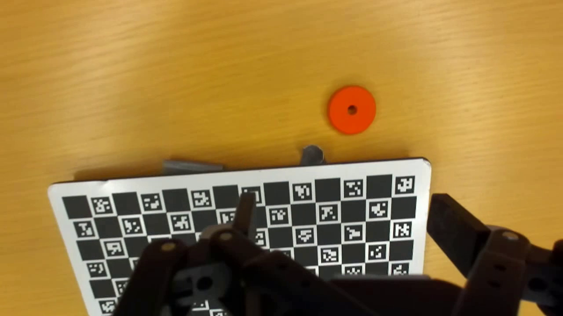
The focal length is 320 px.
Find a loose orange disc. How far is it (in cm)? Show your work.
Pixel: (352, 110)
Opposite edges: (328, 110), (375, 110)
Span in pixels = 375 − 328 = 47 px
Real span ≈ 3.6 cm
Depth = focal length × real span / span in pixels = 320 × 3.6 / 47 = 24.5 cm
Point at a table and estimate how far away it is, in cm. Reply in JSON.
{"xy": [198, 88], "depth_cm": 25.3}
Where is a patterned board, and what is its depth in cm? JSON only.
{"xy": [303, 215], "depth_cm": 26.1}
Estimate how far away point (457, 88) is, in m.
0.25
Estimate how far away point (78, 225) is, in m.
0.26
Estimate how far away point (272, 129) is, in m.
0.26
